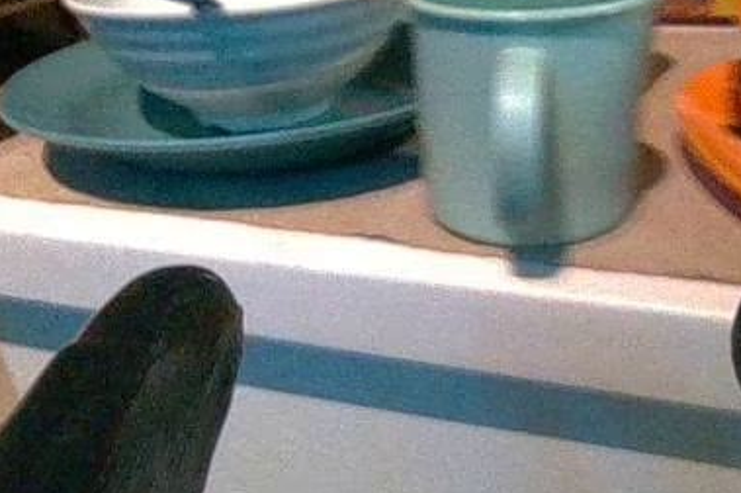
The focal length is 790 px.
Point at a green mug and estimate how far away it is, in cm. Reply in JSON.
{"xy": [534, 96], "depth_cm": 21.2}
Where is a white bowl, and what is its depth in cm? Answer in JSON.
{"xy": [249, 16], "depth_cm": 29.3}
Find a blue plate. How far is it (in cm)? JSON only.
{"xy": [102, 108], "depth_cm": 37.2}
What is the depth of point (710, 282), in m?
0.235
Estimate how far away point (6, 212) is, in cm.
30.9
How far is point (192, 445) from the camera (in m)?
0.084
